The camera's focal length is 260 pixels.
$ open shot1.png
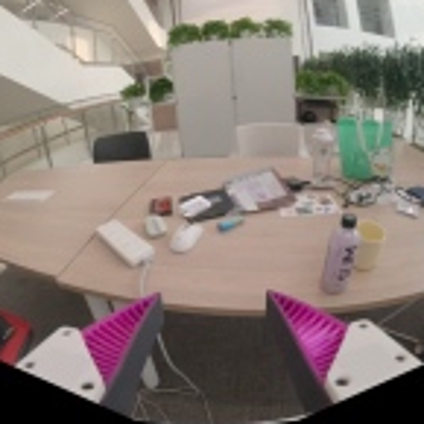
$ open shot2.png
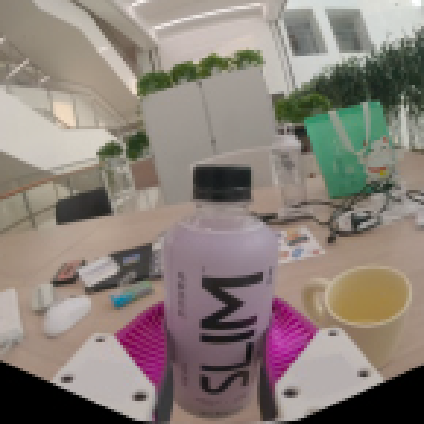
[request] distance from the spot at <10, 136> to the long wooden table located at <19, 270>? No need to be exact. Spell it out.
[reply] three hundred sixteen centimetres
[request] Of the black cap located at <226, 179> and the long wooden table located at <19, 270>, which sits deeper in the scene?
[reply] the long wooden table
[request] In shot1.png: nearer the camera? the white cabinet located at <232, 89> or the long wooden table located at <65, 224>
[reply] the long wooden table
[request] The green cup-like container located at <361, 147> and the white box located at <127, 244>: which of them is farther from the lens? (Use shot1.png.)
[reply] the green cup-like container
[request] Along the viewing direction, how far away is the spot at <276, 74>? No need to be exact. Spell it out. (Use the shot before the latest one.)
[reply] two hundred eighty-three centimetres
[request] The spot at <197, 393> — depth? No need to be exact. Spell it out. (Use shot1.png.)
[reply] one hundred fourteen centimetres
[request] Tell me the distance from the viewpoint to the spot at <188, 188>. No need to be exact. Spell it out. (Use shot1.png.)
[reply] one hundred six centimetres
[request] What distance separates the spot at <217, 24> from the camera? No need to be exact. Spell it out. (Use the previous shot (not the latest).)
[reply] two hundred sixty-nine centimetres
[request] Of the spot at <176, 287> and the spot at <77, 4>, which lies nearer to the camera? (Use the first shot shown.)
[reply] the spot at <176, 287>
